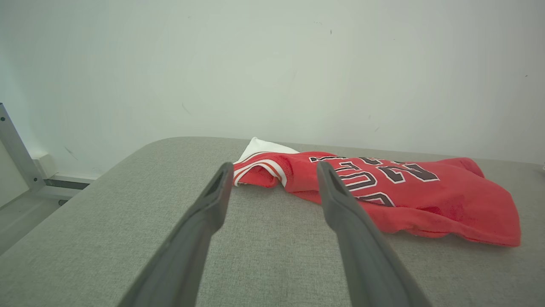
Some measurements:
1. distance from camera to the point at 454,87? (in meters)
0.568 meters.
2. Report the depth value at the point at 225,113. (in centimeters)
Somewhere near 63.3 centimeters.
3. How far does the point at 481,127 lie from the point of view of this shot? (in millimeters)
The point at 481,127 sits about 613 millimeters away.
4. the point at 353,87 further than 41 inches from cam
no
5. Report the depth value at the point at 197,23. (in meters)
The camera is 0.526 meters from the point at 197,23.
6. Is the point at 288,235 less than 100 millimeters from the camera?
no
